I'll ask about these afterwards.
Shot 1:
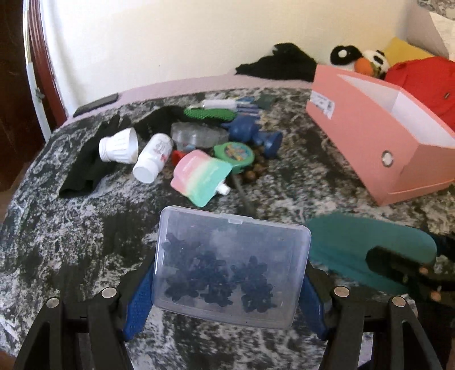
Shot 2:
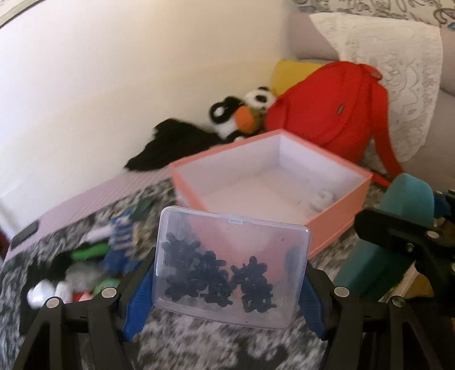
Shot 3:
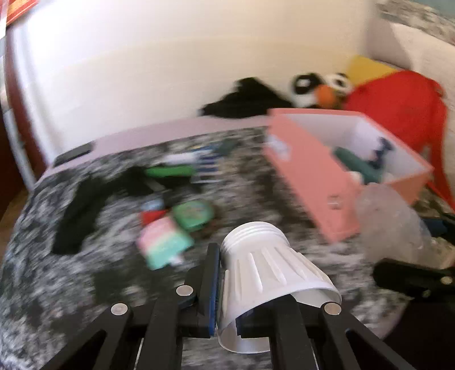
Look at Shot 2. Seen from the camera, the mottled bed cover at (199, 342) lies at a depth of 24.5 cm.
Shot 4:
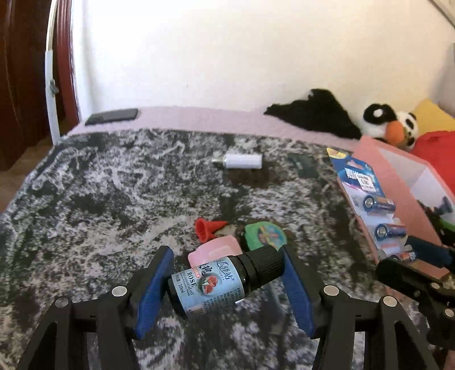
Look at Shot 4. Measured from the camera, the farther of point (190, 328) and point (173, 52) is point (173, 52).
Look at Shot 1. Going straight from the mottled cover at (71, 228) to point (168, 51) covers 71.4 cm.
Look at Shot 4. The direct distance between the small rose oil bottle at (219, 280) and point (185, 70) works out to 72.1 cm.
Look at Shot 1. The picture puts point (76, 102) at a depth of 65.8 cm.
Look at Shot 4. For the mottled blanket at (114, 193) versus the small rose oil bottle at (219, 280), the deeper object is the mottled blanket.
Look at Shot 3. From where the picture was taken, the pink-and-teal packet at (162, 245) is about 30.2 cm away.
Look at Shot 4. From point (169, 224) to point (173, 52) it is 61.7 cm.
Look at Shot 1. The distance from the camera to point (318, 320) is 5.8 cm.
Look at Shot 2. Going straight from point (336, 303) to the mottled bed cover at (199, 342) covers 28.5 cm.
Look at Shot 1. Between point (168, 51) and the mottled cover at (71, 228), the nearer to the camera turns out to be the mottled cover at (71, 228).
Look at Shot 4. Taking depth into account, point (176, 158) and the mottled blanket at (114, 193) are 14.9 cm apart.
